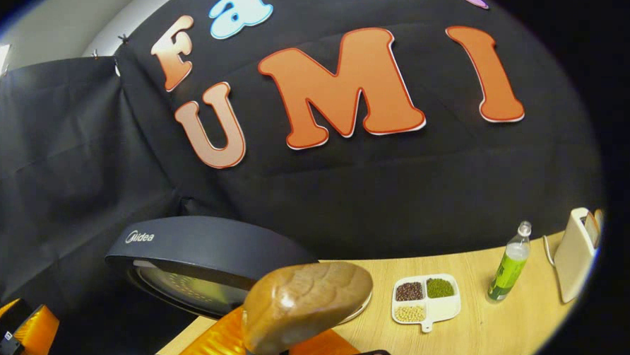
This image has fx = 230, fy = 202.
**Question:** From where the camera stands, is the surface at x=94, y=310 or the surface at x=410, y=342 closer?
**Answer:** The surface at x=410, y=342 is nearer the lens.

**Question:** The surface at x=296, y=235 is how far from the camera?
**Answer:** Roughly 27.4 in.

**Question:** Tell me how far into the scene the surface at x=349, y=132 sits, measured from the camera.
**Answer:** Maybe 20.9 in.

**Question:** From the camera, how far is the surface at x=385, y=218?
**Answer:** 22.8 in.

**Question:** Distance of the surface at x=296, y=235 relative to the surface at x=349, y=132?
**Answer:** They're about 15.6 in apart.

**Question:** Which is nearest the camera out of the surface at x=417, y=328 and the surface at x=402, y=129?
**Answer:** the surface at x=417, y=328

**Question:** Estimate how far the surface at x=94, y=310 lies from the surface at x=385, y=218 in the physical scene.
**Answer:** I get 47.2 in.

